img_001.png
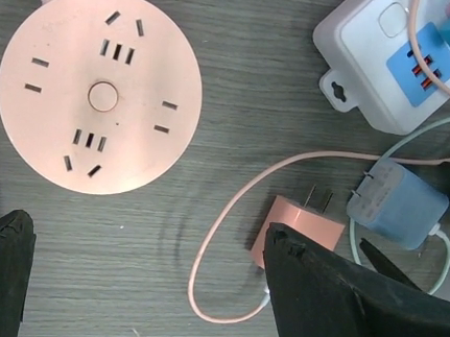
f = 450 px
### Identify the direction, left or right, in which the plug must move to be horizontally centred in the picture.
left

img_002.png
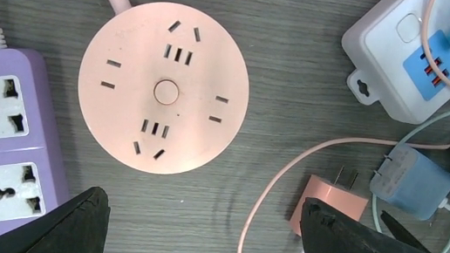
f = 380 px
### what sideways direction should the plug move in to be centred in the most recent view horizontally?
left

